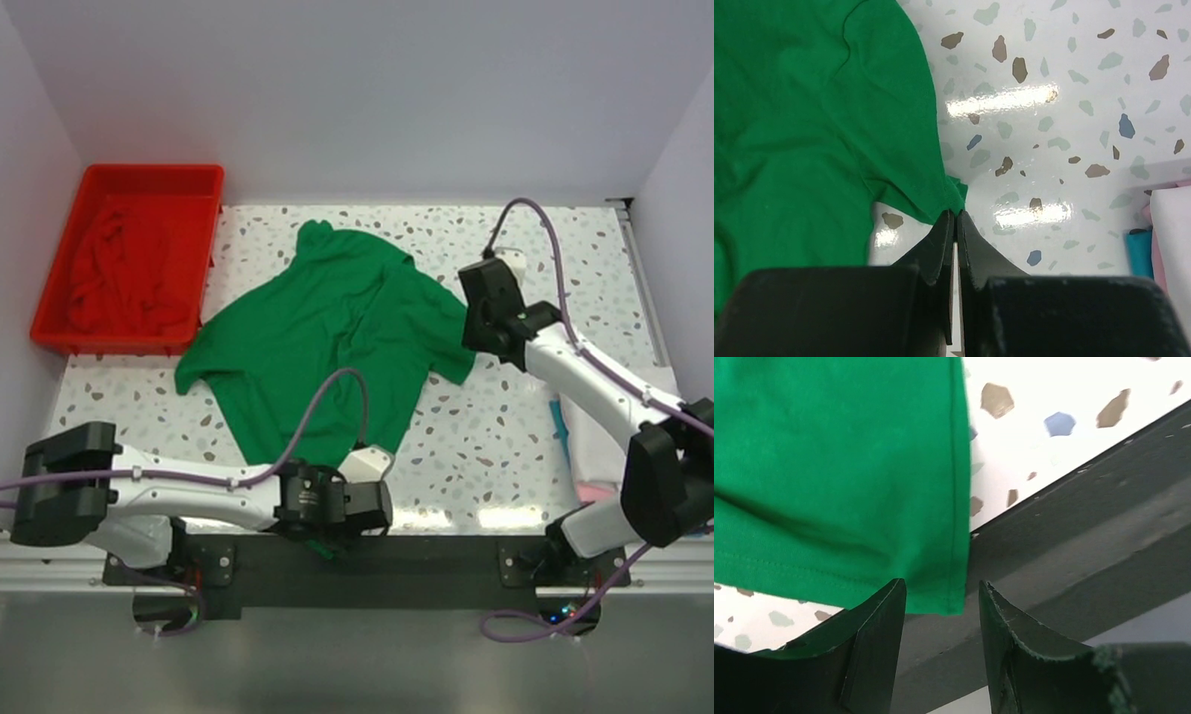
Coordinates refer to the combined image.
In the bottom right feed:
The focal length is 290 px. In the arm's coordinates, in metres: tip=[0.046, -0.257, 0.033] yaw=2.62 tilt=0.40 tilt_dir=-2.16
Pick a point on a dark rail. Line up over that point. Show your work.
Dark rail: at (1071, 550)
Going straight down, the gripper lands at: (941, 563)
Offset right in the image ≈ 0.075 m
Offset up in the image ≈ 0.008 m
Image right, in the arm's axes = (cos(yaw), sin(yaw)) = (cos(2.62), sin(2.62)) = (-0.867, 0.498)
Image up, in the arm's axes = (-sin(yaw), cos(yaw)) = (-0.498, -0.867)
Move = offset right · image right + offset up · image up = 0.075 · (-0.867, 0.498) + 0.008 · (-0.498, -0.867) = (-0.069, 0.030) m
Goal = tip + move = (0.046, -0.257) + (-0.069, 0.030) = (-0.023, -0.227) m
Distance to move = √((-0.069)² + 0.030²) = 0.075 m
Lined up to begin with (within 0.02 m)? 0.075 ≥ 0.02, so no
